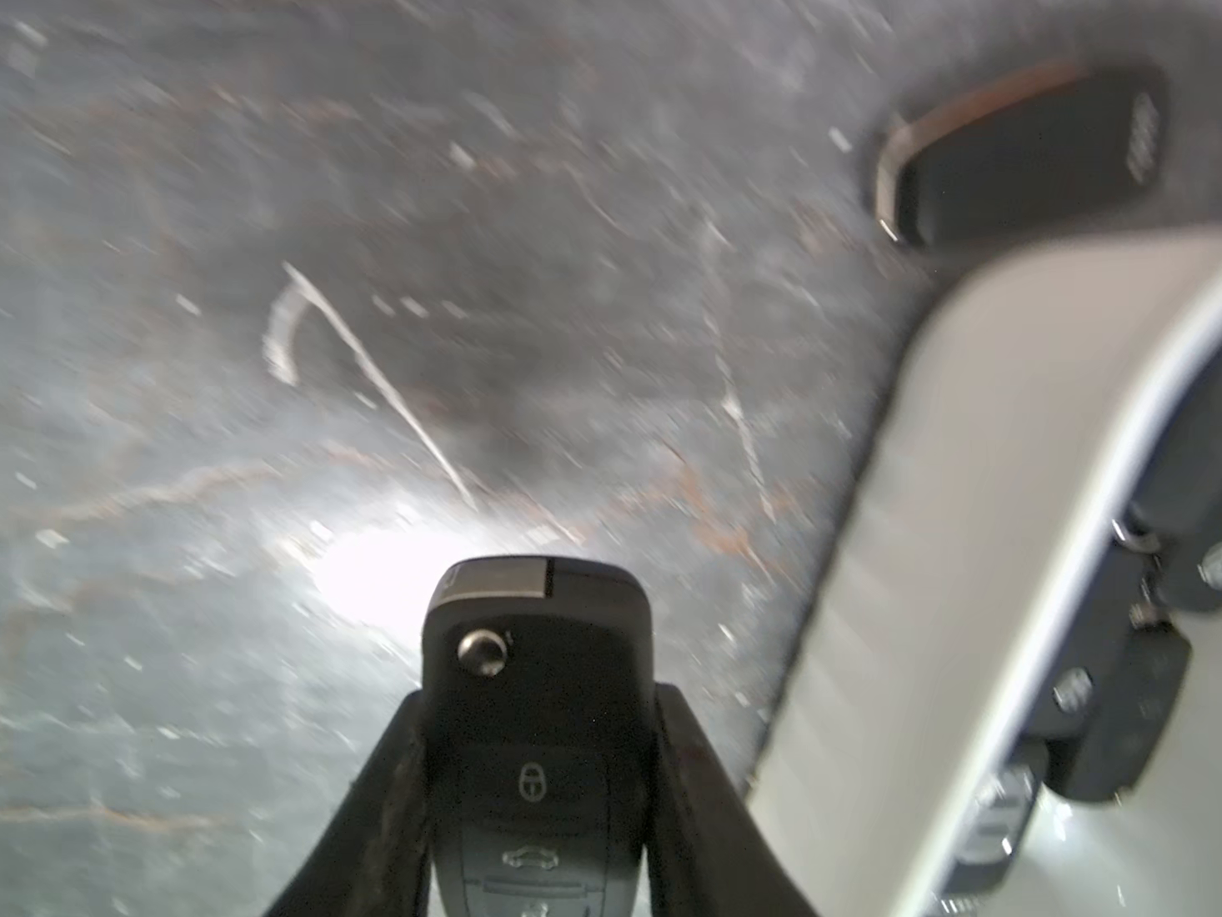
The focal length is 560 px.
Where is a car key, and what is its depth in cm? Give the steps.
Position in the image: (538, 628)
Edges: (426, 744), (652, 744)
Apparent size = 652 - 426 = 226 px
True size ≈ 3.2 cm
Depth = focal length · true size / apparent size = 560 · 3.2 / 226 = 7.9 cm
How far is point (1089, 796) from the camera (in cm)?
18.8
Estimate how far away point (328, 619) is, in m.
0.152
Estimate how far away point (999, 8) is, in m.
0.139
